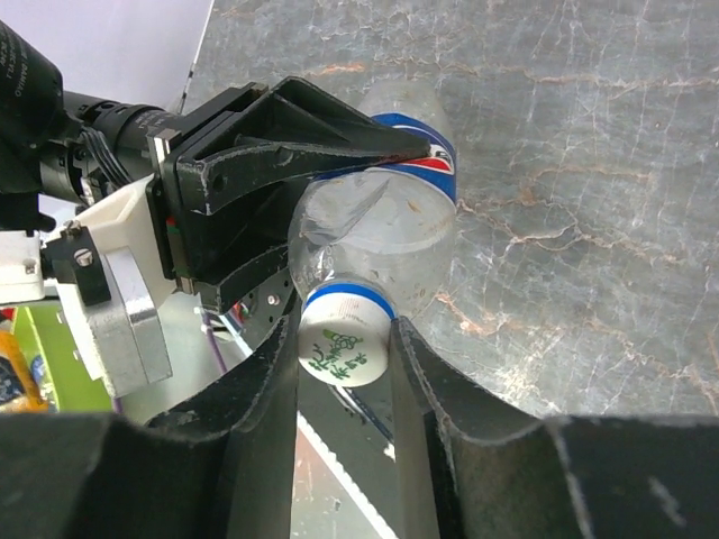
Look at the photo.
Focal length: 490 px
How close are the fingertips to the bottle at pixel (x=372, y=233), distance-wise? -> The bottle at pixel (x=372, y=233) is 4.6cm away.
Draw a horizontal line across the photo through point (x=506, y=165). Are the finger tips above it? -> No.
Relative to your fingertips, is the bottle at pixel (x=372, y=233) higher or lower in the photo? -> The bottle at pixel (x=372, y=233) is higher in the photo.
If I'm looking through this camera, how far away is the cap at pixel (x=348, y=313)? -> The cap at pixel (x=348, y=313) sits about 14.1cm away.
